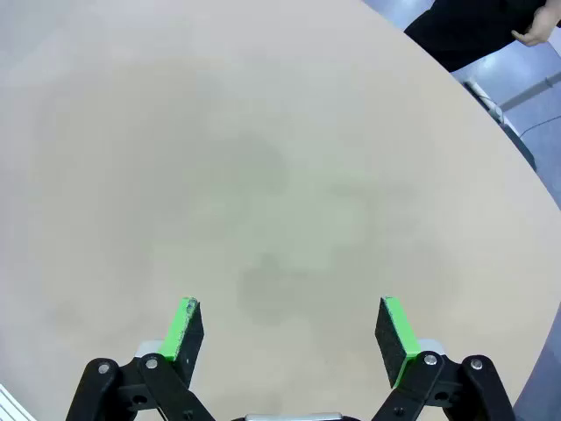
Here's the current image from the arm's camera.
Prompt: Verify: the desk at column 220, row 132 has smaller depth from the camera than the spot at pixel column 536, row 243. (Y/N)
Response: Y

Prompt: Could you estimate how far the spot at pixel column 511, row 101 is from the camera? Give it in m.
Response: 1.347 m

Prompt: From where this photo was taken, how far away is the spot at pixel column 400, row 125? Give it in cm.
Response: 29.7 cm

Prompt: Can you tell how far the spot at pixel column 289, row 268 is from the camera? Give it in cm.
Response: 26.0 cm

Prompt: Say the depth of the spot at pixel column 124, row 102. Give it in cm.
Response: 25.2 cm

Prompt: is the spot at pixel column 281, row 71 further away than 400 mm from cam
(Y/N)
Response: N

